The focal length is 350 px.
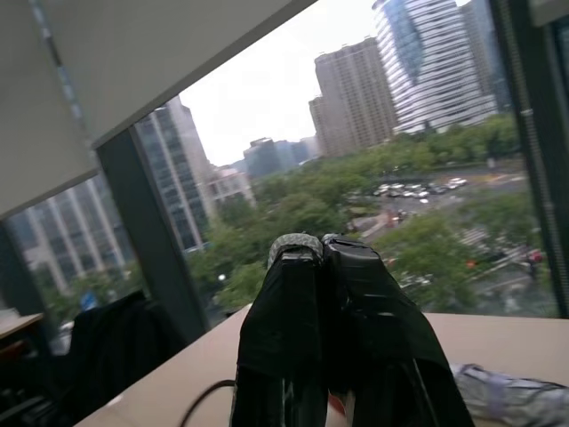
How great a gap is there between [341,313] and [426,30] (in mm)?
904

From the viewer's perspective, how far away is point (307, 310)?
64 millimetres

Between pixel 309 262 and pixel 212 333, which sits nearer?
pixel 309 262

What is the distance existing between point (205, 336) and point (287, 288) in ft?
2.534

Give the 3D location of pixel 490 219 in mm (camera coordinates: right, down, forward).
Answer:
(509, 9, 843)

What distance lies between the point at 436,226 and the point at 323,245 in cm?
93.8

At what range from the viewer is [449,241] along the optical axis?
93.1 cm

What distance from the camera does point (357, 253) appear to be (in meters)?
0.080

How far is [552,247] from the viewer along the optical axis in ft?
2.154

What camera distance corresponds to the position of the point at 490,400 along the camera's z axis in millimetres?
315

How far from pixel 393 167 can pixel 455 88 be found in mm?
244

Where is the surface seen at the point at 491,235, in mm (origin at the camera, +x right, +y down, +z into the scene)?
(521, 49, 858)

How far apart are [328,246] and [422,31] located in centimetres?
88.4

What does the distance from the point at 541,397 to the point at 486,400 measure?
43 mm

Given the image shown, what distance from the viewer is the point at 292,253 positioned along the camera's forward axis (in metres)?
0.082

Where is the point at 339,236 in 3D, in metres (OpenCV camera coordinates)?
(0.016, 0.006, 0.096)

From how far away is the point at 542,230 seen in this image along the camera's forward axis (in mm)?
752

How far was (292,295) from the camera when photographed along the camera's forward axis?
67 millimetres

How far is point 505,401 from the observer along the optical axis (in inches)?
12.10
